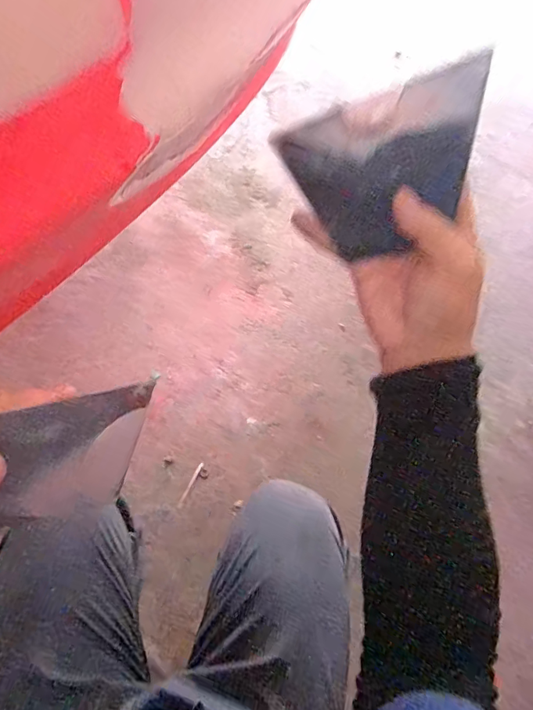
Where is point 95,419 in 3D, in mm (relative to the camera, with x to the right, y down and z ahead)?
(-81, 30, 217)

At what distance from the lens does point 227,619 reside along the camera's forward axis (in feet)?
1.565

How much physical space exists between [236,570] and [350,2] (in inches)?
46.50

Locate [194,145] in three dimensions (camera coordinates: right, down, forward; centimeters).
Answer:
(-5.3, -15.6, 34.1)

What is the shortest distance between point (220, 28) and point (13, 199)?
14.5 cm

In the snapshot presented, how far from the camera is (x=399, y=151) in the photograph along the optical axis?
0.937 feet

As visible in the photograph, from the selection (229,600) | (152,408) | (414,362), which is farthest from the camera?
(152,408)

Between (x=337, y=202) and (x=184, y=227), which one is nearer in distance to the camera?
(x=337, y=202)

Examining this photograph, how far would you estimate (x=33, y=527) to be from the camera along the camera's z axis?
0.508 meters

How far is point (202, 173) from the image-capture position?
1.134 metres

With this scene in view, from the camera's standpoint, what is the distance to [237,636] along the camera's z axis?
465 mm

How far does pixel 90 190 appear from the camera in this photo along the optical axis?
0.819 ft

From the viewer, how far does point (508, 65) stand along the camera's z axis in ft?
3.927

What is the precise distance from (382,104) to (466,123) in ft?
0.167

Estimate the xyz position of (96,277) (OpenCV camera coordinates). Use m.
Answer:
(-0.369, -0.168, 0.997)

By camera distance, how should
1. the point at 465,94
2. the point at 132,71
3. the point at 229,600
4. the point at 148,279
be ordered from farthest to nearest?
the point at 148,279
the point at 229,600
the point at 465,94
the point at 132,71

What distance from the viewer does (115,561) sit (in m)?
0.522

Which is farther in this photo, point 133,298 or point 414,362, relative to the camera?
point 133,298

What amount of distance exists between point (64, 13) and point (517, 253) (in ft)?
3.447

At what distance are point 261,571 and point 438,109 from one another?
0.449 metres

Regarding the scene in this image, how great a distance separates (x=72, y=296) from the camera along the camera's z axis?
0.974m

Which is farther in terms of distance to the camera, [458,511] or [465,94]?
[458,511]

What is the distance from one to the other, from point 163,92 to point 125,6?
0.049 metres
